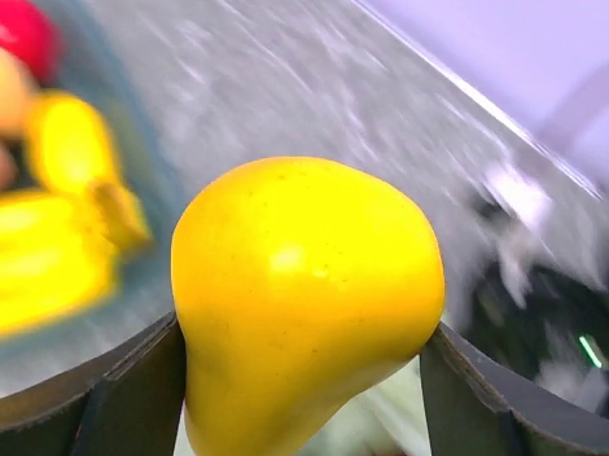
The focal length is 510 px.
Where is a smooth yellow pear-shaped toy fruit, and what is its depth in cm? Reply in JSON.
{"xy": [305, 303], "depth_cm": 10.6}
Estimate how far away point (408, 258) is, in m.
0.116
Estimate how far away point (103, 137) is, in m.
0.417
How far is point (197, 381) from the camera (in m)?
0.129
